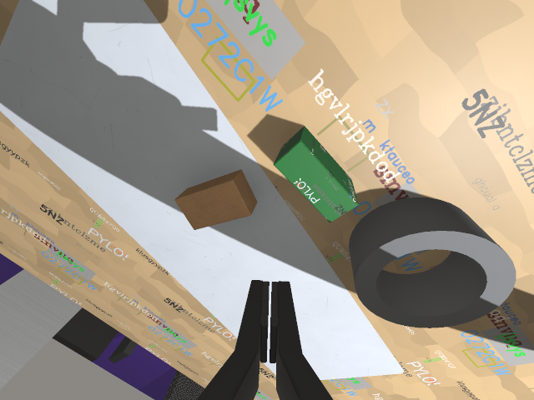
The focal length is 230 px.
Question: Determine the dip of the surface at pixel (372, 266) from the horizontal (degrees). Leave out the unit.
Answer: 0

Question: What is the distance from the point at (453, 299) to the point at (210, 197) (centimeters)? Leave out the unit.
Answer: 23

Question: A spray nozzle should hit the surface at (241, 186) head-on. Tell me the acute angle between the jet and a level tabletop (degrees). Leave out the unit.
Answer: 1

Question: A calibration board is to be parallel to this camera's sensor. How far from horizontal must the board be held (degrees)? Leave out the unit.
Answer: 32

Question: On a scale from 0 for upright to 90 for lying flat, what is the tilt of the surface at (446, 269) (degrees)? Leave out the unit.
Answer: 0

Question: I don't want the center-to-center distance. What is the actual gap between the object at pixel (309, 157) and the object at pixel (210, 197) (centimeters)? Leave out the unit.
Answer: 5

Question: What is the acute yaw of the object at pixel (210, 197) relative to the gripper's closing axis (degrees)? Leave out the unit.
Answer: 24

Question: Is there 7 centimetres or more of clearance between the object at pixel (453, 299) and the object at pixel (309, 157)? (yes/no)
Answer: no

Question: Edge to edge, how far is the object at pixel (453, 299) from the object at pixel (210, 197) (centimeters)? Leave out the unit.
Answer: 10

